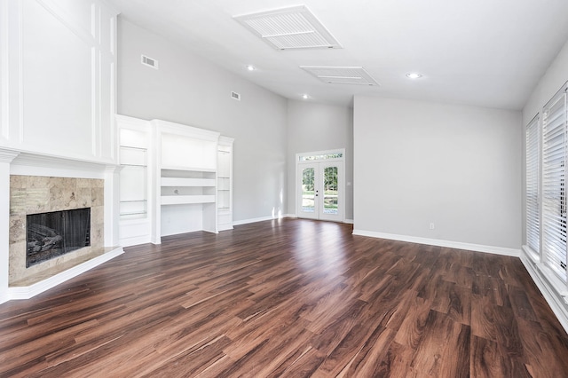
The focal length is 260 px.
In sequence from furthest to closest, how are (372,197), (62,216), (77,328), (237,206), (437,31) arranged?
1. (237,206)
2. (372,197)
3. (62,216)
4. (437,31)
5. (77,328)

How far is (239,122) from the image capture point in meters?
7.11

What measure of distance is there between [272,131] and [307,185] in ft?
7.10

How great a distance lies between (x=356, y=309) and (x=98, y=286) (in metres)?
2.81

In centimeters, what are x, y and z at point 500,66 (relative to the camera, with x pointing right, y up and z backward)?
(242, 137, -285)

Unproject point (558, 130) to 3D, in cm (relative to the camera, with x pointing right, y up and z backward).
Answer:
(281, 59, -261)

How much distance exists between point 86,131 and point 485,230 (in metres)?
6.61

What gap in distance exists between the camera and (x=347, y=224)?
7.38 meters

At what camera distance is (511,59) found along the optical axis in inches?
105

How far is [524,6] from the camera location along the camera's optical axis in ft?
6.30

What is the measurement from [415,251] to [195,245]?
398 cm

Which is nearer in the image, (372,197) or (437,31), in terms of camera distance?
(437,31)

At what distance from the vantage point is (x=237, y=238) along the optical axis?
544 cm

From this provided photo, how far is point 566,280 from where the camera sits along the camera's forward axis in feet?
7.33

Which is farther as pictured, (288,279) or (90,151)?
(90,151)

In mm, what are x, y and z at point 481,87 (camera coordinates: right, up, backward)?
(2776, 1429, -3594)

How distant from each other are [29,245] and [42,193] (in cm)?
60

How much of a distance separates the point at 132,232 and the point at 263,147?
14.5ft

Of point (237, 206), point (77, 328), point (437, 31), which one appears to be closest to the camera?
point (77, 328)

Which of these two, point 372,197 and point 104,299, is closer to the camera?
point 104,299

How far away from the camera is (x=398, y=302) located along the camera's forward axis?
255 cm

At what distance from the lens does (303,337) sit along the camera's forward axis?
1937mm

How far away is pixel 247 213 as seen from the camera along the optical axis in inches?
294
